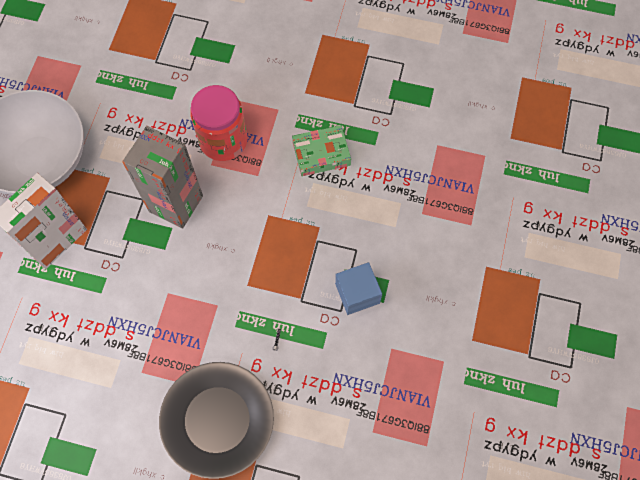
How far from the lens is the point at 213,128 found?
1.280 m

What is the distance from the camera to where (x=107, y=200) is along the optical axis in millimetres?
1364

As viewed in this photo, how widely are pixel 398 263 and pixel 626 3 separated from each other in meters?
0.693

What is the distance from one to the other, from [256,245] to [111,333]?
0.908ft

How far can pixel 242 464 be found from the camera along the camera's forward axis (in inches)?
47.06

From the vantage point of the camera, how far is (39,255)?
1273mm

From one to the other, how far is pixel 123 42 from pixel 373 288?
67.6 centimetres

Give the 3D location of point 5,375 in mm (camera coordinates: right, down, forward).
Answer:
(-502, 216, 1257)

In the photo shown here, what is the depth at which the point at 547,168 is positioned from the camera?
1.383 meters

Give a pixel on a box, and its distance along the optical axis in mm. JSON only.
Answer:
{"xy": [40, 220], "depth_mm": 1208}

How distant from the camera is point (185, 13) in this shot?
1499mm

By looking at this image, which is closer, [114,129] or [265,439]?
[265,439]

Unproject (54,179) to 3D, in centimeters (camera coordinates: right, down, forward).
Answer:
(-46.0, -10.5, 136.5)

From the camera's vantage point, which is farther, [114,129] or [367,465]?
[114,129]

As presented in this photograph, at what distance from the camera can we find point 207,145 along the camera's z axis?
4.389ft

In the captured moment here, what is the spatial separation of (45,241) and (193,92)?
0.386 meters

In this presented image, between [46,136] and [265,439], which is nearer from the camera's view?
[265,439]

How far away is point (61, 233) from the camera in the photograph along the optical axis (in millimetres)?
1284
